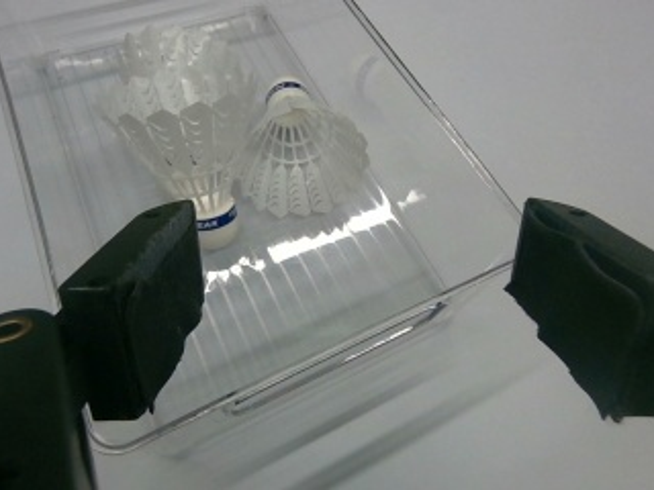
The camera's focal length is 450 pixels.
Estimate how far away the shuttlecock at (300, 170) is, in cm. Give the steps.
Physical size ~ 6.0 cm
Edge pixels: (283, 214), (325, 108)
Apparent size = sqrt((325 - 283)**2 + (214 - 108)**2) = 114 px
Distance = focal length * physical size / apparent size = 450 * 6.0 / 114 = 23.7 cm
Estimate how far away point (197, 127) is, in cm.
16.1
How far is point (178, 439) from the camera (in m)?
0.185
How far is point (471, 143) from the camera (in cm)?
27.8
